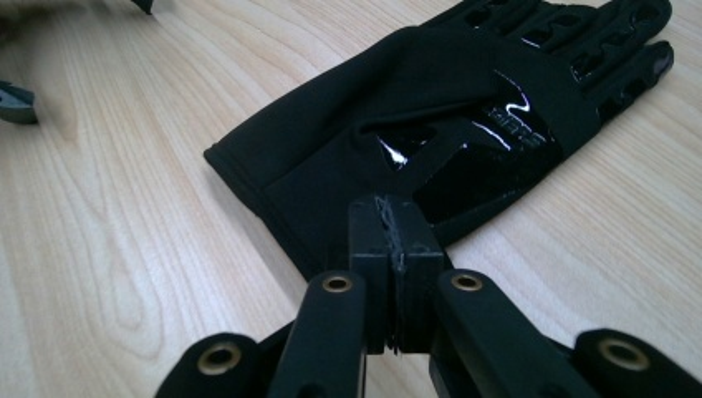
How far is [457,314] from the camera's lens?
61 mm

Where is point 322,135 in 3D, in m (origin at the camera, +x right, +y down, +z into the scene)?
(-0.012, -0.026, 0.150)

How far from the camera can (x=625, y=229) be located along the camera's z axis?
5.40 inches

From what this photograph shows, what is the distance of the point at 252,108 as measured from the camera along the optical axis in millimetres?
178

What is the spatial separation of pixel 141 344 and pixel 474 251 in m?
0.123

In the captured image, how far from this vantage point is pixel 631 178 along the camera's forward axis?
14.8cm

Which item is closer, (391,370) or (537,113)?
(391,370)

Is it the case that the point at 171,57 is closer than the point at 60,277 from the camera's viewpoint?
No

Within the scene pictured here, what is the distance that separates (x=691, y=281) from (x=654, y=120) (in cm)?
7.5

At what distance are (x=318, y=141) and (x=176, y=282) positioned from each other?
0.078 meters

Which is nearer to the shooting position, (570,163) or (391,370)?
(391,370)

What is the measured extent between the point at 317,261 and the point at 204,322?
1.94 inches

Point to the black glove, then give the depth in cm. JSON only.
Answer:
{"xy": [431, 116], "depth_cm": 15.4}

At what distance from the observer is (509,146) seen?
0.466ft

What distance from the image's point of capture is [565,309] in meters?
0.124

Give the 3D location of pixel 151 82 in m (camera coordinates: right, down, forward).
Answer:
(-0.107, -0.063, 0.193)

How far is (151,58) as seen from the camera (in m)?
0.203

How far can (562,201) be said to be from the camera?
0.473 feet
